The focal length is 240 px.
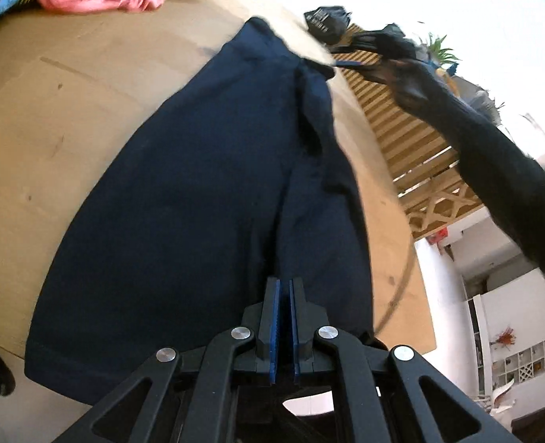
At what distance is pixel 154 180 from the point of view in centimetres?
14.2

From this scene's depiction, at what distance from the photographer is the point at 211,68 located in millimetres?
227

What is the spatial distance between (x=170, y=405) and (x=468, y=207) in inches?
29.77

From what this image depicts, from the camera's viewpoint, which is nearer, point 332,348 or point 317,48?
point 332,348

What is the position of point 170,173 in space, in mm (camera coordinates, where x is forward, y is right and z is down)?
(152, -69, -32)

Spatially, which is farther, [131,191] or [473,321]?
[473,321]

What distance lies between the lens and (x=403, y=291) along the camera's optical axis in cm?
32.2

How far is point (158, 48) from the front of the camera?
200 millimetres

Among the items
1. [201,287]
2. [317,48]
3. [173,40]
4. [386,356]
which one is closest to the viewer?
[386,356]

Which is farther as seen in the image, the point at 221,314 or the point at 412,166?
the point at 412,166

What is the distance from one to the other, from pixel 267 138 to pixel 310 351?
0.200m

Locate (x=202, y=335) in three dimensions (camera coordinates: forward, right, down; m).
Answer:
(0.126, -0.041, 0.066)

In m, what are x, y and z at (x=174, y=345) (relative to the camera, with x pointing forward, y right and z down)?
(0.116, -0.056, 0.069)

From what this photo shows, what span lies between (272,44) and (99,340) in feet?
1.661

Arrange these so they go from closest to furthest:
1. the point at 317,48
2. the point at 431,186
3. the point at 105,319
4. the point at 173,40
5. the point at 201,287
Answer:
the point at 105,319 → the point at 201,287 → the point at 173,40 → the point at 431,186 → the point at 317,48

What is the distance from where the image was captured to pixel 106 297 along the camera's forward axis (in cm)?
10.5

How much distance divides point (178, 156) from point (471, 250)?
426.6 cm

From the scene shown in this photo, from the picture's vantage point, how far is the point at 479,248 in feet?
9.208

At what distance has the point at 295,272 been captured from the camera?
172 millimetres

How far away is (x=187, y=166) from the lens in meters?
0.161

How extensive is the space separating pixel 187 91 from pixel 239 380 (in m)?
0.217

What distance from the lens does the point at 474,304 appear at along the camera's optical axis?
9.436 feet

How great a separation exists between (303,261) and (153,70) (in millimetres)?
225
